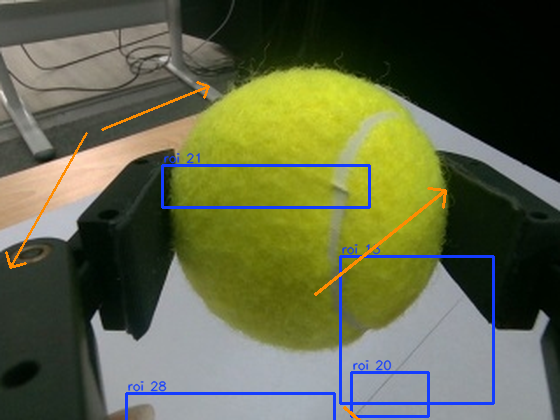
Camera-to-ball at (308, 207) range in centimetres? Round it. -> 8 cm.
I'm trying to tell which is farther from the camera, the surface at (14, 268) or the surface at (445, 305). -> The surface at (445, 305).
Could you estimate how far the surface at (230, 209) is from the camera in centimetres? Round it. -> 8 cm.
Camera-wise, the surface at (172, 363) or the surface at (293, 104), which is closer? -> The surface at (293, 104).
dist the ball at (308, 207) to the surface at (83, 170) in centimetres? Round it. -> 41 cm.
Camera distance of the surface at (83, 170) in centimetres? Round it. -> 42 cm.
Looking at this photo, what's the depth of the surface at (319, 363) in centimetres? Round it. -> 27 cm.
